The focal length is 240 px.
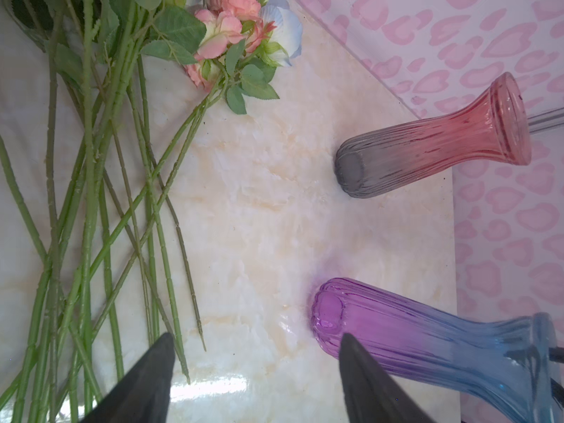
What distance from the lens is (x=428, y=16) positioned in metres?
0.476

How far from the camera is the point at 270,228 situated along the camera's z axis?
32.9 cm

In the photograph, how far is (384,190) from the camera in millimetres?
405

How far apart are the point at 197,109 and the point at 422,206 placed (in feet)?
1.934

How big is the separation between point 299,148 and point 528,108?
67.4cm

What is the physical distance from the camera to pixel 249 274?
0.985 feet

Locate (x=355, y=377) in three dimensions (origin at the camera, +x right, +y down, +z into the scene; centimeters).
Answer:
(2.4, 5.1, 8.2)

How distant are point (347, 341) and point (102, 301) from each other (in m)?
0.219

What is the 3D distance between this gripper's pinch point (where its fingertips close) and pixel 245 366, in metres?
0.230

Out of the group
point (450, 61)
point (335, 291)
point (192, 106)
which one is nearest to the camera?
point (192, 106)

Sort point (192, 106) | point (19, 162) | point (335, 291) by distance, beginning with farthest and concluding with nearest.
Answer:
point (335, 291) → point (192, 106) → point (19, 162)

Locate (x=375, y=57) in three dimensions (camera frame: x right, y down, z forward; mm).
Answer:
(204, -321, 555)

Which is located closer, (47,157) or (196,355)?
(47,157)

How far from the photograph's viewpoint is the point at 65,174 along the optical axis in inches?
7.47

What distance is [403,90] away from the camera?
63.9 cm

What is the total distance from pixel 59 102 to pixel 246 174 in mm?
201

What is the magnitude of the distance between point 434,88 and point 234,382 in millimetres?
730

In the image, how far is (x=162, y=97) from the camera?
0.828 ft

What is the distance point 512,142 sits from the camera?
27.1cm

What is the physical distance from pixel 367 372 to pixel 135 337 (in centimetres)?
22.7

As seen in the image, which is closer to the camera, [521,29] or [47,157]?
[47,157]

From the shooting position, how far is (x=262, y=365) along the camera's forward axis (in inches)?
11.75

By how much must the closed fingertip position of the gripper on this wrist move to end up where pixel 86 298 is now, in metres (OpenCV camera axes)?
(-0.152, 0.017, 0.087)

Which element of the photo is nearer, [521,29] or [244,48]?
[244,48]

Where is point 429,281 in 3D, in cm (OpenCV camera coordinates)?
(34.9, 15.7, 61.5)

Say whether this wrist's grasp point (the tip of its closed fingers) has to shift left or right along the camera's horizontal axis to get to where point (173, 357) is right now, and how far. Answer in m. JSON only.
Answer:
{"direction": "left", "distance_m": 0.031}

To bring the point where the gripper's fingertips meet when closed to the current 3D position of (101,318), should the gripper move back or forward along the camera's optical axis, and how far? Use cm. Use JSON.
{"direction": "forward", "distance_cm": 9.9}
